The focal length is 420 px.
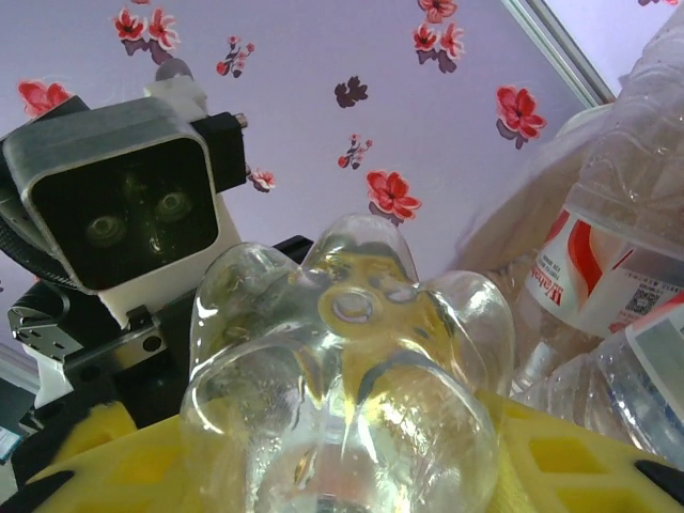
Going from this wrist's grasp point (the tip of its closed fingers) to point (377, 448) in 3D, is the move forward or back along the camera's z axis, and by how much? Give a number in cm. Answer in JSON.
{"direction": "back", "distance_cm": 3.1}

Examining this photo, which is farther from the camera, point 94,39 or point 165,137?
point 94,39

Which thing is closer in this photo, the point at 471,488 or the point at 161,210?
the point at 471,488

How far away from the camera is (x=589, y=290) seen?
0.199 metres

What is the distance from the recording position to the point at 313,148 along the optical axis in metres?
0.711

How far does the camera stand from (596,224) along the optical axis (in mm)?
201

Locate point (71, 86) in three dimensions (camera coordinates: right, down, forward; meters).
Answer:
(-0.415, -0.259, 0.623)

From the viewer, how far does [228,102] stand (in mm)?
666

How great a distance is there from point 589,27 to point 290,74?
479 millimetres

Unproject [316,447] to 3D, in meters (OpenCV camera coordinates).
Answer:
(-0.004, 0.029, 0.062)

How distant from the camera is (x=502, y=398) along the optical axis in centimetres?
8.3

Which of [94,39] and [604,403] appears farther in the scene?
[94,39]

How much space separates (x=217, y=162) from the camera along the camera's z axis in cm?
11.8

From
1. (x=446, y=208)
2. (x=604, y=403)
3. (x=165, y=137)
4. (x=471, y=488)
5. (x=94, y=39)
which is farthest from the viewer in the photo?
(x=446, y=208)

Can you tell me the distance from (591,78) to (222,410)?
87.0 centimetres

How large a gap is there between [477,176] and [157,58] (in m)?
0.573

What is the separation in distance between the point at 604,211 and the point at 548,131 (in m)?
0.656

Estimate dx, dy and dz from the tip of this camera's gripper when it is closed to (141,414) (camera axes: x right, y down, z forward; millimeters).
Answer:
(-70, 16, 45)

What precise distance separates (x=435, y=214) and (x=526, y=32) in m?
0.346

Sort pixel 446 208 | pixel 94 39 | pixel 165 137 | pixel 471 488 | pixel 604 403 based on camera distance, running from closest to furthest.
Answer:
1. pixel 471 488
2. pixel 165 137
3. pixel 604 403
4. pixel 94 39
5. pixel 446 208

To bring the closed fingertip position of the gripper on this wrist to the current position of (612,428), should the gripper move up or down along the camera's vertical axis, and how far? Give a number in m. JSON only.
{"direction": "down", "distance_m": 0.021}

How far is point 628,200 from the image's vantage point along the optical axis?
203mm

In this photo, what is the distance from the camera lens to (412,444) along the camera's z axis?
0.062m

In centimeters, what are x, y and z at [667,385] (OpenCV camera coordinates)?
(9.6, 3.8, 12.2)

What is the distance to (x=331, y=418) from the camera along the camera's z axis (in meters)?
0.062

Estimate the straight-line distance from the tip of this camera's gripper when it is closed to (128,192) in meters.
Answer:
0.078

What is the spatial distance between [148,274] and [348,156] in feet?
2.082
